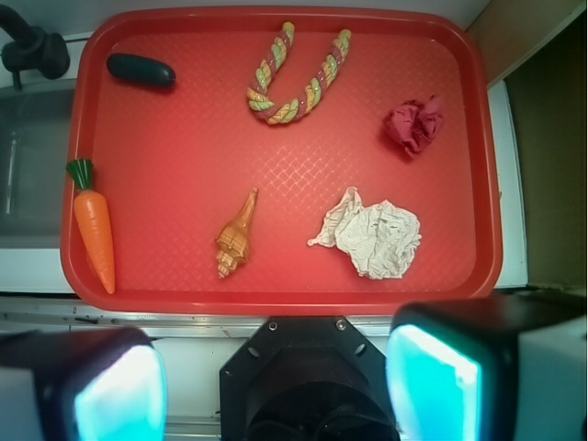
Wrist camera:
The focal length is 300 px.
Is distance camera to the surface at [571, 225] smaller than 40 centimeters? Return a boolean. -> True
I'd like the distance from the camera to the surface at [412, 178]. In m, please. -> Roughly 0.278 meters.
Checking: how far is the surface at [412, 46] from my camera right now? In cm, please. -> 28.7 centimeters.
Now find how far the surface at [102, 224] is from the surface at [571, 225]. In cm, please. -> approx 40.2 centimeters
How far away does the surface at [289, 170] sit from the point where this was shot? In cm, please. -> The camera is 27.6 centimeters from the surface at [289, 170].
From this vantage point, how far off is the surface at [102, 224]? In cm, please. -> The depth is 25.5 centimeters.
